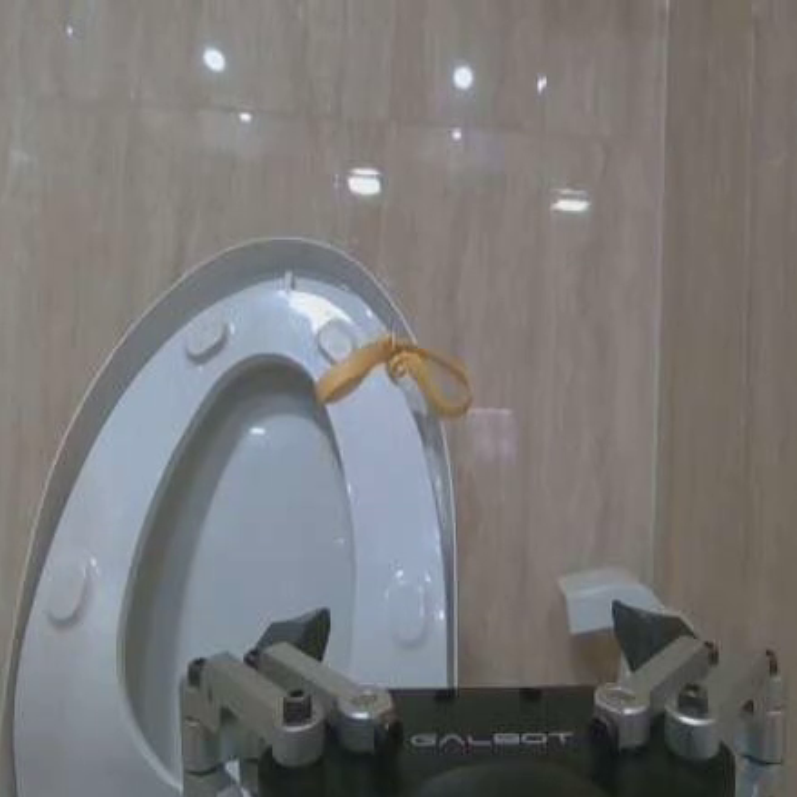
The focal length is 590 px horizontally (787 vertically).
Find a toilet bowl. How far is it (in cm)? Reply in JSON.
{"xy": [218, 503], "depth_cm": 57.9}
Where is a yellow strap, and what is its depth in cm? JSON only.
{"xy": [403, 358], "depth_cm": 54.9}
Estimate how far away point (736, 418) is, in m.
0.512
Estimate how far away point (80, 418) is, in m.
0.540
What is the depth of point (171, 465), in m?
0.539
